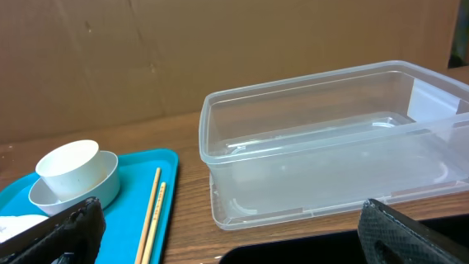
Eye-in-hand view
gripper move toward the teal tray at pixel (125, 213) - left 146 mm; down 206 mm; forward 205 mm
